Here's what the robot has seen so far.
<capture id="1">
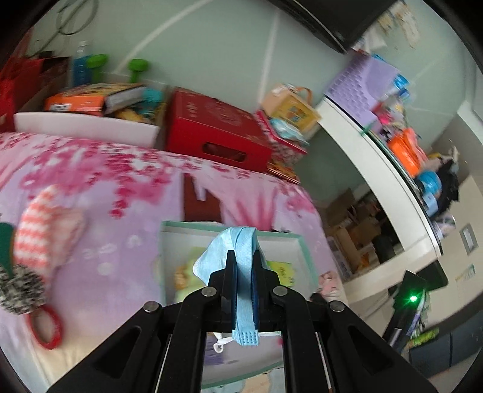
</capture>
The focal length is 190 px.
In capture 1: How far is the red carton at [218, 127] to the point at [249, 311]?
46.6 centimeters
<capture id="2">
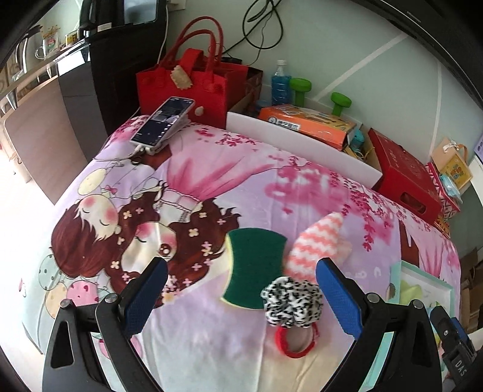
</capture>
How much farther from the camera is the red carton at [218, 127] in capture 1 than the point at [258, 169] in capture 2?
12.6 centimeters
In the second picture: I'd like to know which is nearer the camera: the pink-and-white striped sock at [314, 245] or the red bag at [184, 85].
the pink-and-white striped sock
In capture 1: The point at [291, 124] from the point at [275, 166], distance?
20.2 centimeters
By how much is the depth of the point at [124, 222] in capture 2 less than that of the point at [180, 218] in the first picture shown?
6.2 centimeters
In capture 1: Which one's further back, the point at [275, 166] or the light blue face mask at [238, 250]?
the point at [275, 166]
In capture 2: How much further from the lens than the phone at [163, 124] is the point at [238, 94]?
8.5 centimeters
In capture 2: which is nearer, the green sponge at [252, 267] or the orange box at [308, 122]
the green sponge
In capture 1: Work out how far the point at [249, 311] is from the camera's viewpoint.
9.9 centimeters
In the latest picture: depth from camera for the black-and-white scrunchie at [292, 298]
15.1 centimeters
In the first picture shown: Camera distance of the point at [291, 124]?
68.3 centimeters
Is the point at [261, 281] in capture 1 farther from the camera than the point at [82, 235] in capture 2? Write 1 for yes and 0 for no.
0
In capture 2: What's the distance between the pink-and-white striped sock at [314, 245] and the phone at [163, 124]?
36.2 centimeters
